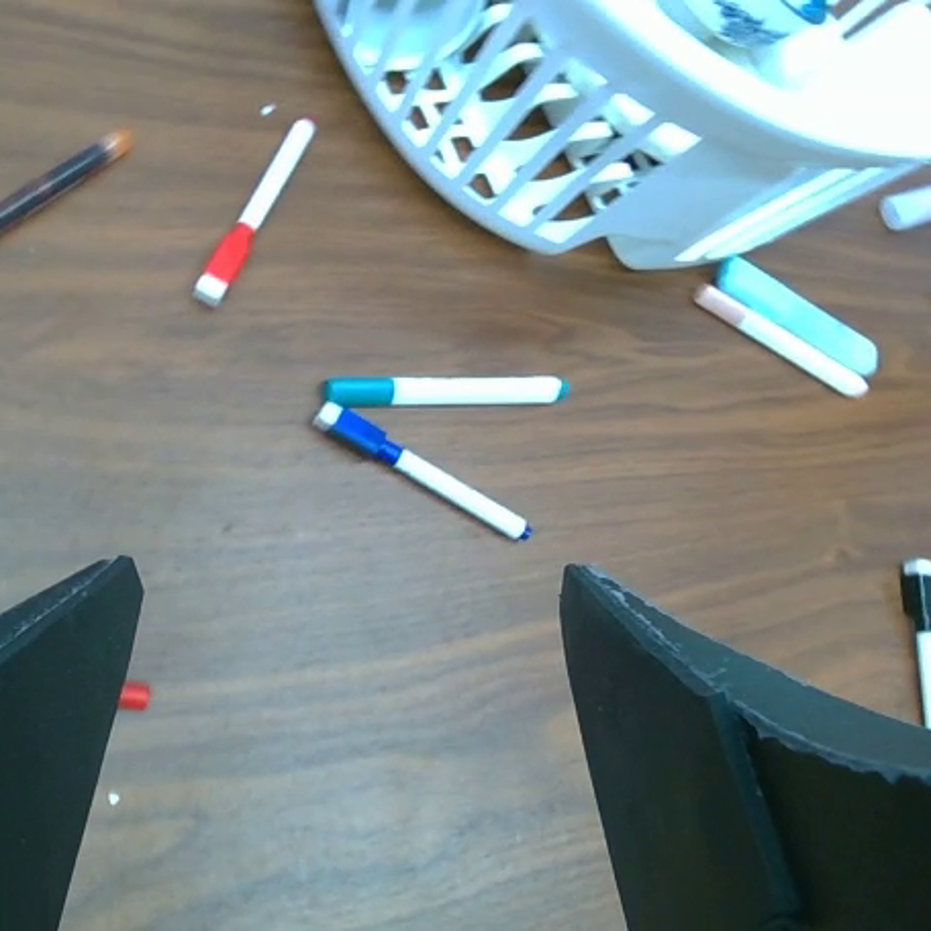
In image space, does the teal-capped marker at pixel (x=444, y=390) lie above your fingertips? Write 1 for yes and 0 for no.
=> 1
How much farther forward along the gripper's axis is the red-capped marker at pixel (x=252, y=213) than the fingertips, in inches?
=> 9.3 inches
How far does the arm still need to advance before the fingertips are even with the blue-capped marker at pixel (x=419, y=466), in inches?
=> 5.8 inches
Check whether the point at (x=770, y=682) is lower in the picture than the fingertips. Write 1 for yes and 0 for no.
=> 1
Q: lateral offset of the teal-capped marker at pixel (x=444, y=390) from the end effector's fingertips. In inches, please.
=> Right by 1.3 inches
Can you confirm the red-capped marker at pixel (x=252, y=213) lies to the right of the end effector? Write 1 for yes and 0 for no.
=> 0
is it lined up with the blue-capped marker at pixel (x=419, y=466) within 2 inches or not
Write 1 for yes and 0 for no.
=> 0
